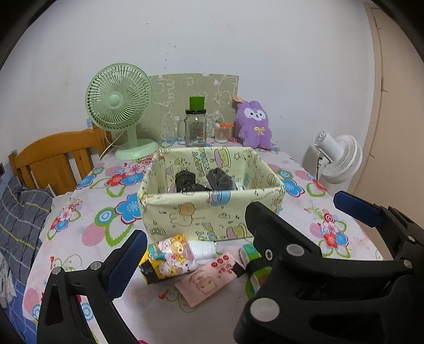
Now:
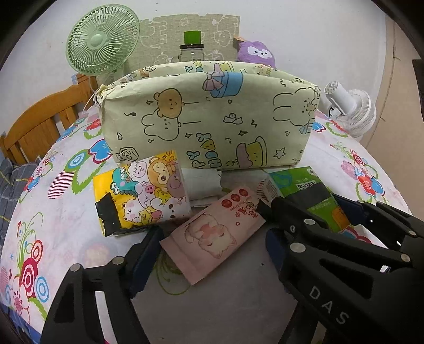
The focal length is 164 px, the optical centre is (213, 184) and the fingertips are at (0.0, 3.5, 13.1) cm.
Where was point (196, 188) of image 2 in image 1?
[200, 254]
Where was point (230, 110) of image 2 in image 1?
[222, 211]
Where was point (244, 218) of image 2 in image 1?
[223, 274]
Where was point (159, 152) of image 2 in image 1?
[176, 233]
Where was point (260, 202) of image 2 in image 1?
[235, 263]
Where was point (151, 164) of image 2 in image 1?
[172, 242]
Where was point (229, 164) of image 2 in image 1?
[222, 238]
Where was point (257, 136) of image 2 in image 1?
[239, 223]
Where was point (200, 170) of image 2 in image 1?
[203, 242]
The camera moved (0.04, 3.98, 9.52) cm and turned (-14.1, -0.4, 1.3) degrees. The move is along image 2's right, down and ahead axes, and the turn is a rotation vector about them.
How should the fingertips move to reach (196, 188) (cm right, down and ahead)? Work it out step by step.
Same point in image 1: (200, 254)
Lens distortion: too large to triangulate
Depth by eye ≈ 13.7 cm
Right of the camera = (x - centre x) × depth / focal length = (196 - 213) × 13.7 / 164 = -1.4 cm
Down from the camera = (y - centre y) × depth / focal length = (188 - 184) × 13.7 / 164 = 0.3 cm
From the fingertips = (right, down, depth) - fingertips = (-1.4, 0.3, 13.7) - (0.0, 3.5, 13.1) = (-1.4, -3.2, 0.6) cm
If I closed now, would that point be between the fingertips? no
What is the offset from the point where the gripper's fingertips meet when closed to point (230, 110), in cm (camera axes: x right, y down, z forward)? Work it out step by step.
Same point in image 1: (222, 211)
Lens distortion: too large to triangulate
Depth by eye ≈ 11.5 cm
Right of the camera ≈ 1.3 cm
Down from the camera ≈ -5.7 cm
From the fingertips = (right, down, depth) - fingertips = (1.3, -5.7, 11.5) - (0.0, 3.5, 13.1) = (1.3, -9.2, -1.6) cm
If I closed now, would that point be between the fingertips? no
